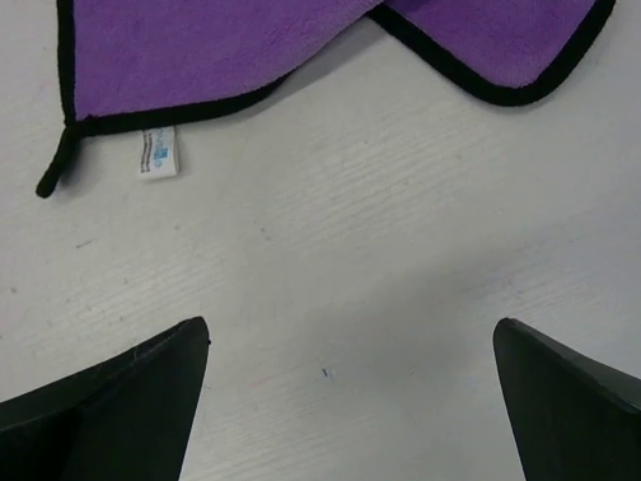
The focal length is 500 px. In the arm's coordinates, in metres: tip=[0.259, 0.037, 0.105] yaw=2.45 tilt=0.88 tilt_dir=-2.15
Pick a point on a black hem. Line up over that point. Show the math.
Black hem: at (391, 22)
Going straight down, the gripper lands at: (378, 307)
Error right in the picture ≈ 0.007 m
Error up in the picture ≈ 0.133 m
Picture right, in the arm's axes = (cos(yaw), sin(yaw)) = (cos(2.45), sin(2.45)) = (-0.770, 0.638)
Picture up, in the arm's axes = (-sin(yaw), cos(yaw)) = (-0.638, -0.770)
Move = error right × picture right + error up × picture up = 0.007 × (-0.770, 0.638) + 0.133 × (-0.638, -0.770) = (-0.090, -0.098) m
New position = tip + move = (0.259, 0.037) + (-0.090, -0.098) = (0.169, -0.061) m
Distance to move = √((-0.090)² + (-0.098)²) = 0.133 m
Lined up before moving (within 0.02 m)? 0.133 ≥ 0.02, so no
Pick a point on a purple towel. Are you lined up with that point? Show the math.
Purple towel: at (504, 26)
Going straight down, the gripper lands at: (378, 307)
Error right in the picture ≈ 0.057 m
Error up in the picture ≈ 0.126 m
Picture right, in the arm's axes = (cos(yaw), sin(yaw)) = (cos(2.45), sin(2.45)) = (-0.770, 0.638)
Picture up, in the arm's axes = (-sin(yaw), cos(yaw)) = (-0.638, -0.770)
Move = error right × picture right + error up × picture up = 0.057 × (-0.770, 0.638) + 0.126 × (-0.638, -0.770) = (-0.124, -0.061) m
New position = tip + move = (0.259, 0.037) + (-0.124, -0.061) = (0.135, -0.024) m
Distance to move = √((-0.124)² + (-0.061)²) = 0.138 m
Lined up (within 0.02 m)? 0.138 ≥ 0.02, so no
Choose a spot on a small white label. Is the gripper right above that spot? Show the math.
Small white label: at (159, 157)
Going straight down, the gripper lands at: (378, 307)
Error right in the picture ≈ -0.109 m
Error up in the picture ≈ 0.075 m
Picture right, in the arm's axes = (cos(yaw), sin(yaw)) = (cos(2.45), sin(2.45)) = (-0.770, 0.638)
Picture up, in the arm's axes = (-sin(yaw), cos(yaw)) = (-0.638, -0.770)
Move = error right × picture right + error up × picture up = -0.109 × (-0.770, 0.638) + 0.075 × (-0.638, -0.770) = (0.036, -0.127) m
New position = tip + move = (0.259, 0.037) + (0.036, -0.127) = (0.295, -0.090) m
Distance to move = √(0.036² + (-0.127)²) = 0.132 m
Lined up (within 0.02 m)? 0.132 ≥ 0.02, so no
